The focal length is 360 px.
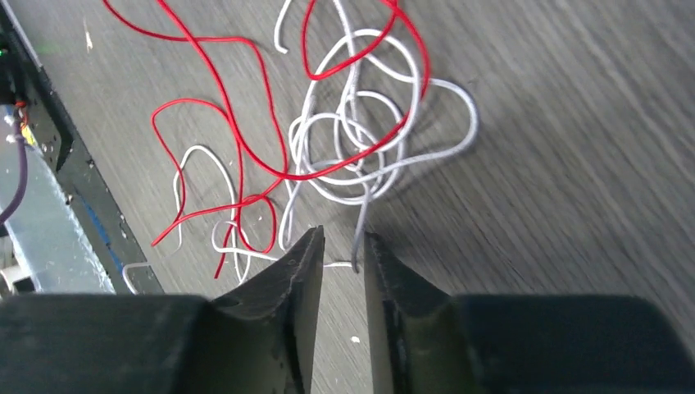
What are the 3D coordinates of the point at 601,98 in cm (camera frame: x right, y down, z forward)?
(6.7, -2.7, 9.3)

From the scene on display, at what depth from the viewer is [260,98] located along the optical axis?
0.169 meters

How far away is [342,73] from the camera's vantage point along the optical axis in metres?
0.137

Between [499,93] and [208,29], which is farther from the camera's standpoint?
[208,29]

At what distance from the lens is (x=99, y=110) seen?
278mm

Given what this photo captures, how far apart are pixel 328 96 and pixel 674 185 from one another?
0.114m

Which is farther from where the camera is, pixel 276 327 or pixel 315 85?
pixel 315 85

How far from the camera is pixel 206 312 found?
40mm

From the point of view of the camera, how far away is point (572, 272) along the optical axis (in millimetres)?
110

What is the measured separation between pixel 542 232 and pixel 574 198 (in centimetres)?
1.5

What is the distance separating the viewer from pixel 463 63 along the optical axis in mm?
111

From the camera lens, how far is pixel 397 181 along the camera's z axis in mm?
138

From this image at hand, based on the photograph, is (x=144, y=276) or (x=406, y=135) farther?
(x=144, y=276)

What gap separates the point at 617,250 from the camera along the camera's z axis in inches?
3.97

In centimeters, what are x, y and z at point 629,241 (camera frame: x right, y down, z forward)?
(7.9, 1.2, 9.8)

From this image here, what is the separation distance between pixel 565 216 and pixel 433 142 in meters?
0.047
